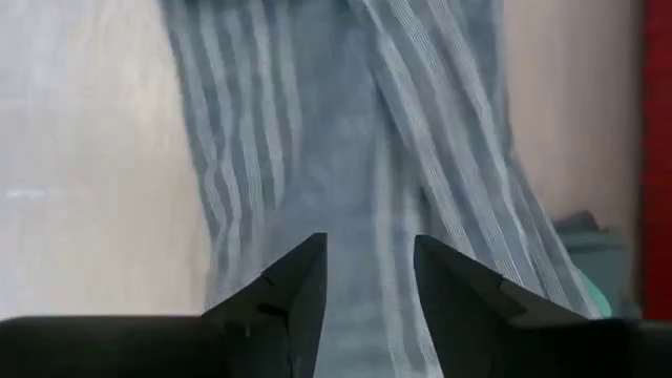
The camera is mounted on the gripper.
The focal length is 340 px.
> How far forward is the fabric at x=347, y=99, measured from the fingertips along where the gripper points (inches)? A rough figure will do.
roughly 4 inches
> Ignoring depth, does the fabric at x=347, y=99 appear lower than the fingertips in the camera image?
no
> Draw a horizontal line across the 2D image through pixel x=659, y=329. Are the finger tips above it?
yes
